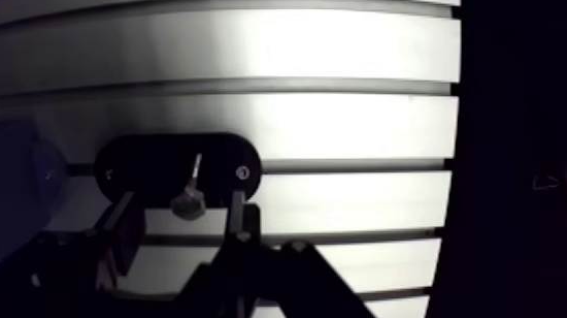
> Hey, which is nearer the camera, pixel (x=185, y=253) or pixel (x=298, y=11)?
pixel (x=298, y=11)
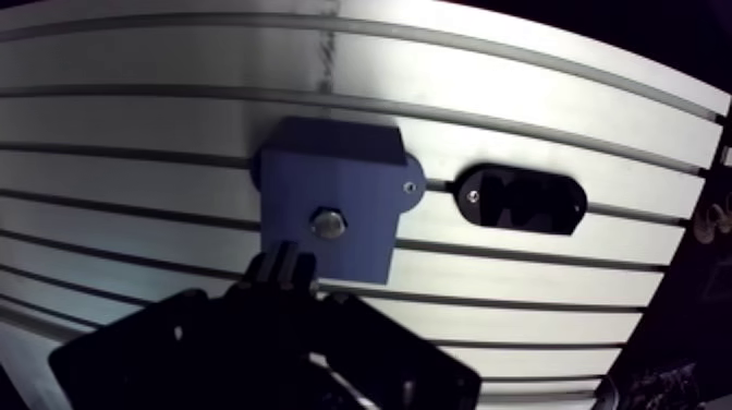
> Hey, which is nearer the camera, pixel (x=671, y=311) or pixel (x=462, y=222)?
pixel (x=462, y=222)
